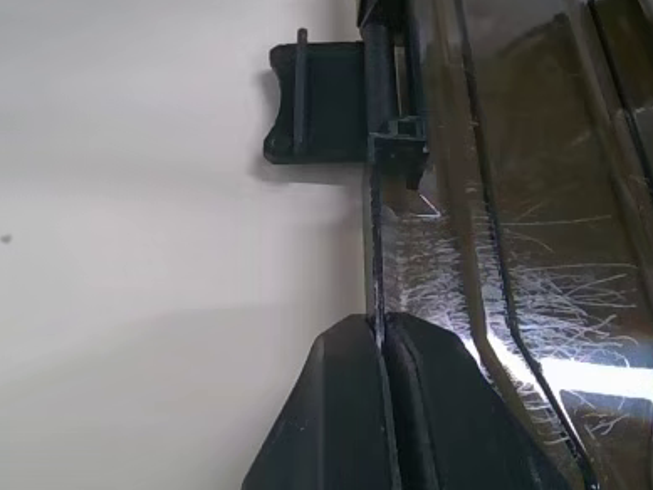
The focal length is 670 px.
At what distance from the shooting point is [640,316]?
112 millimetres

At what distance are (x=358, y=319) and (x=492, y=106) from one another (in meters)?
0.065

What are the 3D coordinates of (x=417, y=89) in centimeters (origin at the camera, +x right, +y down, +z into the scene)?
(1.7, -2.9, 12.4)

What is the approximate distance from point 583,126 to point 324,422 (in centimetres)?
9.4

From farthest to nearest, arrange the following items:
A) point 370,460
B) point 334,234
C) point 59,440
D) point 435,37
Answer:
1. point 435,37
2. point 334,234
3. point 59,440
4. point 370,460

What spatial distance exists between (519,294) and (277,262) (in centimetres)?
4.2

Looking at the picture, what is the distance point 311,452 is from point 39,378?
0.059 m

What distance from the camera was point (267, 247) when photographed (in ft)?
0.385

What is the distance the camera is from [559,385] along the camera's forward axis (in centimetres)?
10.4

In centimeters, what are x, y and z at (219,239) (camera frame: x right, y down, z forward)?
(-1.9, -0.1, 11.9)

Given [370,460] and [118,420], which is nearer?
[370,460]

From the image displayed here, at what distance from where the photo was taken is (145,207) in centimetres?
12.2

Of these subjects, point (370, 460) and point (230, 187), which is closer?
point (370, 460)

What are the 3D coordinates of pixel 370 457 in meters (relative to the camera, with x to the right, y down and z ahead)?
(0.004, 0.021, 0.063)

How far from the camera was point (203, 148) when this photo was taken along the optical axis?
0.424ft

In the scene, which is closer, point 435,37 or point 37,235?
point 37,235

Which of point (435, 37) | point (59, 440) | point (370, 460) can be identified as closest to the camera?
point (370, 460)

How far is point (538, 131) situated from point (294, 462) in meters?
0.092

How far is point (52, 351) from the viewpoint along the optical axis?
0.106m

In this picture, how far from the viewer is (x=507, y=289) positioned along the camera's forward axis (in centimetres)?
11.3

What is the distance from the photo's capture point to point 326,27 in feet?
0.485

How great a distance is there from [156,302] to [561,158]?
80 millimetres

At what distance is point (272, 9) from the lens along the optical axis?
0.150 meters
